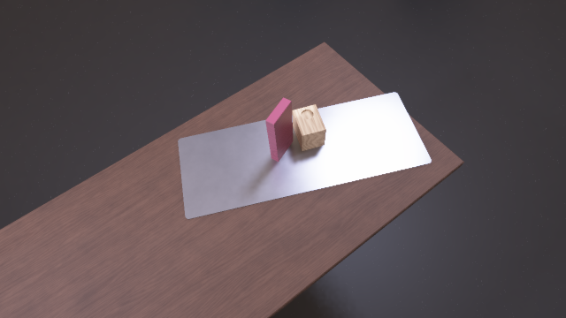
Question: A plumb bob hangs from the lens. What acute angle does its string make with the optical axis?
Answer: 29 degrees

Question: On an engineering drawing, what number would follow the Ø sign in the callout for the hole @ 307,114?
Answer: 1.2 inches

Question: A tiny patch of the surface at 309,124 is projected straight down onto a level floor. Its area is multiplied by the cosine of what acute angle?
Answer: 0 degrees

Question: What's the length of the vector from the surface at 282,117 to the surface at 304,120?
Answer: 4.0 inches

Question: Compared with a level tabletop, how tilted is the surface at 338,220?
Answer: 0 degrees

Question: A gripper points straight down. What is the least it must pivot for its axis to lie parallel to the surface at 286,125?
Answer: 0 degrees

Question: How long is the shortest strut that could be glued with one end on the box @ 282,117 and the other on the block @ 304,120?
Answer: 0.5 inches

